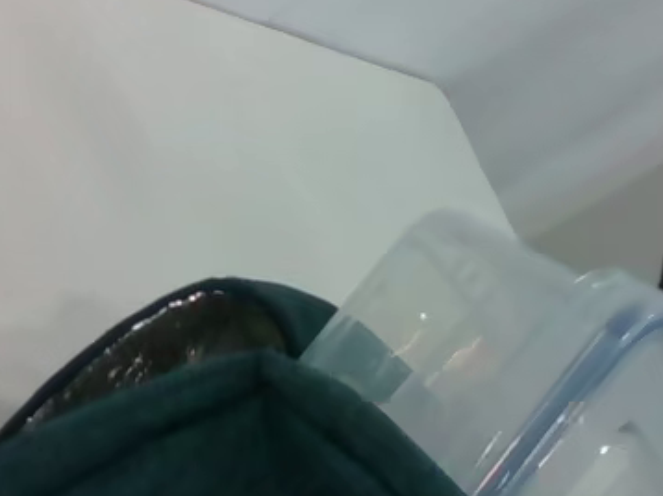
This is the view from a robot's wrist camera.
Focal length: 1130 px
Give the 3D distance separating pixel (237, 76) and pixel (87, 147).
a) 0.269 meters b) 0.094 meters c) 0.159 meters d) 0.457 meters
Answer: c)
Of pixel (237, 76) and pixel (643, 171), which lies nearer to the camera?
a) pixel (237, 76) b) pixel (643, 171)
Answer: a)
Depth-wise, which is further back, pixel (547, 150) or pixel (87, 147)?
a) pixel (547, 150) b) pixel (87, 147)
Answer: a)
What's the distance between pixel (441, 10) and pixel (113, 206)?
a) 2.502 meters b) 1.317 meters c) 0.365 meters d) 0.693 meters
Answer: c)
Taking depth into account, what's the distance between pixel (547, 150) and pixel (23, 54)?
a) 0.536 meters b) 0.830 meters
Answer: b)
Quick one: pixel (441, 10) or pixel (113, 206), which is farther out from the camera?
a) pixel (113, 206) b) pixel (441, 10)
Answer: b)
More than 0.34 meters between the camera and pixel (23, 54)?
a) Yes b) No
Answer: a)
